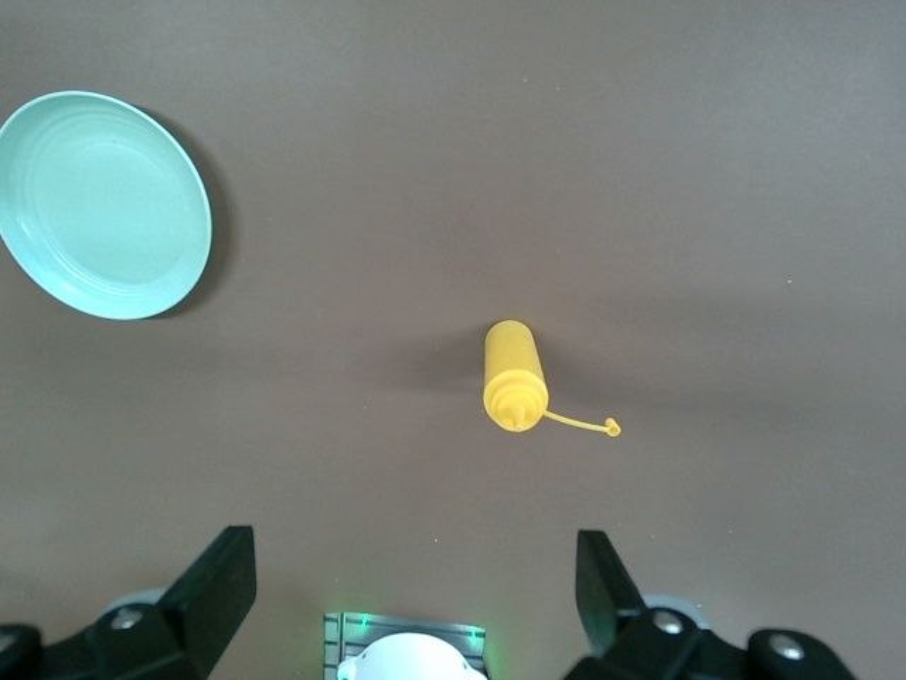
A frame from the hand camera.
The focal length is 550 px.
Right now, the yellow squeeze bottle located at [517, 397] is 24 centimetres from the gripper tips.
